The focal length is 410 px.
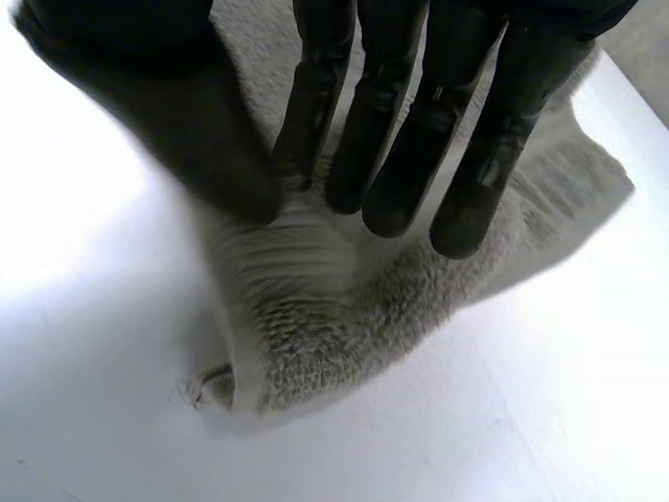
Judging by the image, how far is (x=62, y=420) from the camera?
12.2cm

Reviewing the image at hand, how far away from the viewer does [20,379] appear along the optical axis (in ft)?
0.40

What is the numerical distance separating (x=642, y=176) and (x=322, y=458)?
19.92 inches

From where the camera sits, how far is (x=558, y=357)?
0.21 metres

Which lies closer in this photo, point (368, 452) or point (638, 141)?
point (368, 452)

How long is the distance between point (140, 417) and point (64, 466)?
0.074 feet

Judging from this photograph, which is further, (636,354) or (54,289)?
(636,354)

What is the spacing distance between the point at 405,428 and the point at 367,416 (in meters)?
0.02

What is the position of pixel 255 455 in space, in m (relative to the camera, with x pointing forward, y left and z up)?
(0.131, 0.024, -0.067)

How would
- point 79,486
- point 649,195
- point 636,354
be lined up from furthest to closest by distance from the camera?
point 649,195
point 636,354
point 79,486

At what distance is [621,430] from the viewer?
210mm

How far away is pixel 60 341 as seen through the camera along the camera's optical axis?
0.429ft

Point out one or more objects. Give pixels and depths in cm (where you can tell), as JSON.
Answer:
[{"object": "table", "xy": [104, 418], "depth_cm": 12.6}, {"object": "towel", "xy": [345, 304]}]

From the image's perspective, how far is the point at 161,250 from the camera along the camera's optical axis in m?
0.16

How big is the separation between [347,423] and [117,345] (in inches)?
3.28

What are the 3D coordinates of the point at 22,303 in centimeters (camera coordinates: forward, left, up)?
(13.2, 10.0, -1.8)

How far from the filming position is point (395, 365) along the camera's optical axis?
16.6 centimetres

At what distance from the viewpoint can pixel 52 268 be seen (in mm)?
140
